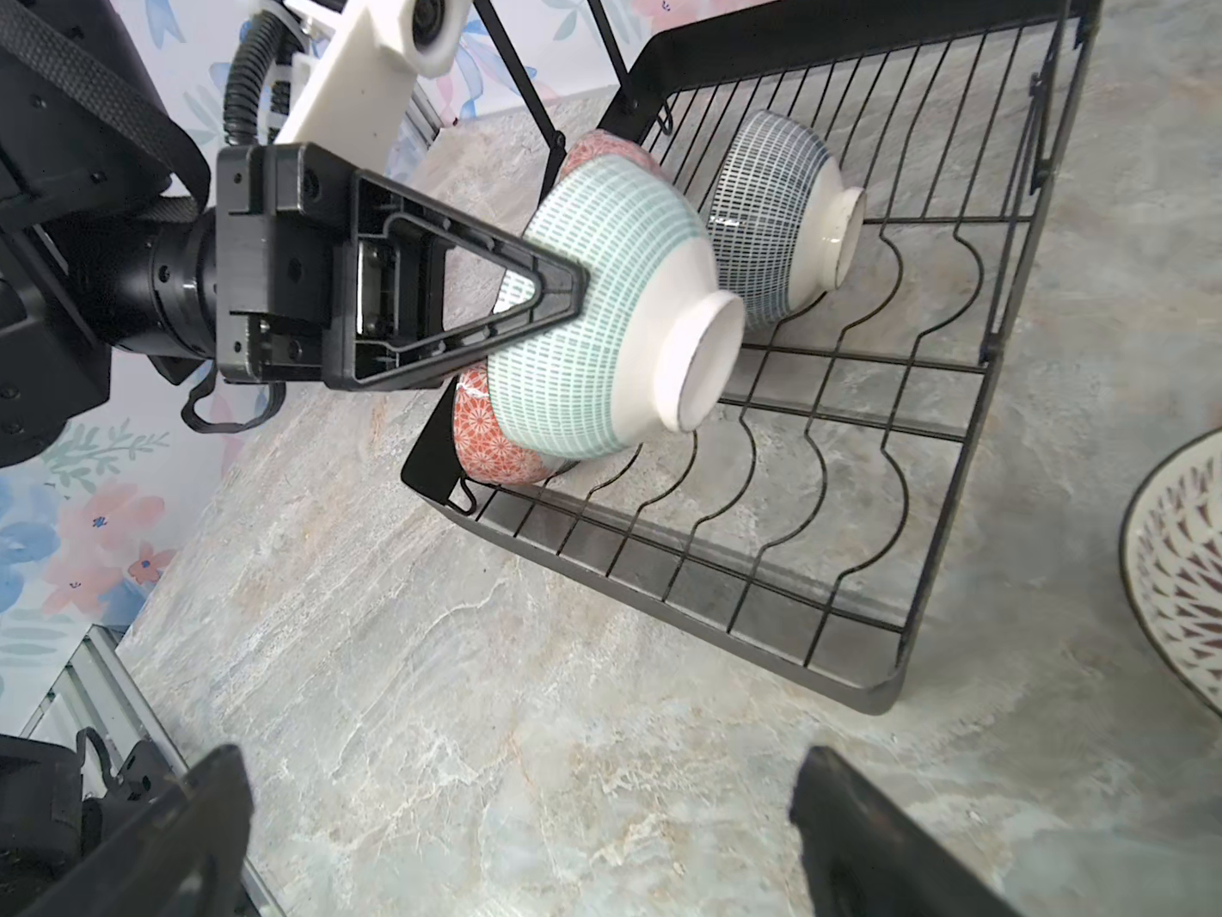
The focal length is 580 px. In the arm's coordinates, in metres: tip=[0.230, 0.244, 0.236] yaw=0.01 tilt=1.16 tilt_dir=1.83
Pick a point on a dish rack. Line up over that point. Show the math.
Dish rack: pixel (767, 529)
Going straight down, the gripper lands at: (785, 860)
Offset right in the image ~ 0.026 m (as if seen from straight overhead; perspective puts the point's pixel left of the landing spot)
Offset up in the image ~ 0.142 m
Image right, in the arm's axes = (cos(yaw), sin(yaw)) = (cos(0.01), sin(0.01)) = (1.000, 0.010)
Image up, in the arm's axes = (-sin(yaw), cos(yaw)) = (-0.010, 1.000)
Move = offset right * image right + offset up * image up = 0.026 * (1.000, 0.010) + 0.142 * (-0.010, 1.000) = (0.025, 0.142) m
Target = tip + move = (0.230, 0.244) + (0.025, 0.142) = (0.255, 0.386) m
Distance to move = sqrt(0.025**2 + 0.142**2) = 0.144 m
Already lined up (within 0.02 m)? 0.144 >= 0.02, so no
